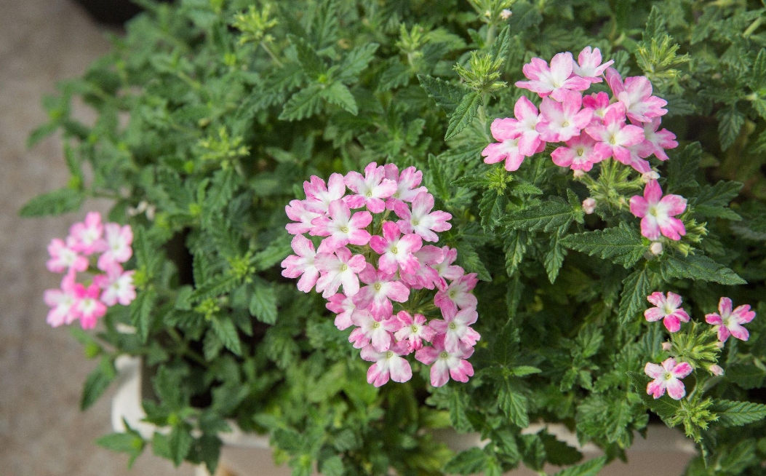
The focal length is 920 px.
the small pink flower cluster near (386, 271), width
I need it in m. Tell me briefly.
Close to 0.042 m.
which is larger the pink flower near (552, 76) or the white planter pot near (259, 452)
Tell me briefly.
The white planter pot is bigger in reality.
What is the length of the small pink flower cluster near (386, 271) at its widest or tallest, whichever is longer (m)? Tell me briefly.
Looks like 0.070 m.
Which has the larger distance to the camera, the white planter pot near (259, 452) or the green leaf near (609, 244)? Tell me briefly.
The white planter pot lies farther out.
